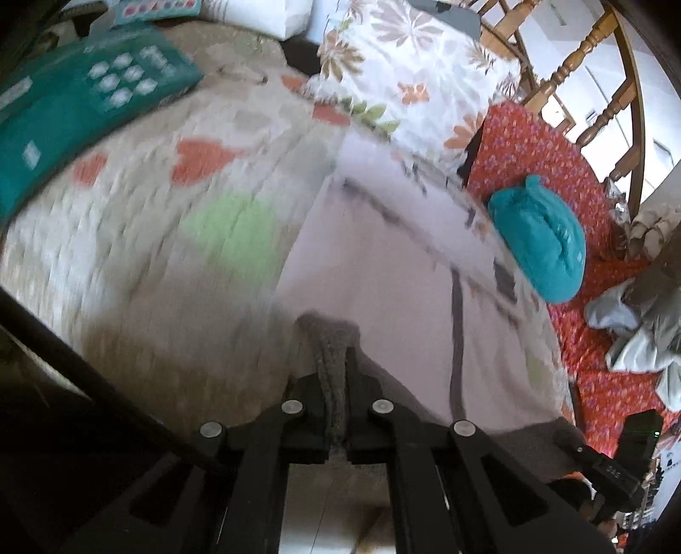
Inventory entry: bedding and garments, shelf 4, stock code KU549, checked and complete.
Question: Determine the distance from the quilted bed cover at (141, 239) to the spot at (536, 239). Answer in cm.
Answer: About 73.6 cm

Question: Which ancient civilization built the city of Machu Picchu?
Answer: The Inca

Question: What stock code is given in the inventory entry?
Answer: KU549

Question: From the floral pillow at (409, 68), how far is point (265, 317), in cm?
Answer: About 57.2 cm

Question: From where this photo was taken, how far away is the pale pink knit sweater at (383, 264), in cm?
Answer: About 27.6 cm

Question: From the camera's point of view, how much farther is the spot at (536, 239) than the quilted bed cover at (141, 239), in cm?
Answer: About 34.2 cm

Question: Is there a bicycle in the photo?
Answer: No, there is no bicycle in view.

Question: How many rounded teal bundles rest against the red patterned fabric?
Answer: There is one rounded teal bundle.

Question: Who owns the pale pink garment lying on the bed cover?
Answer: The photo can't tell us who owns the pale pink garment.

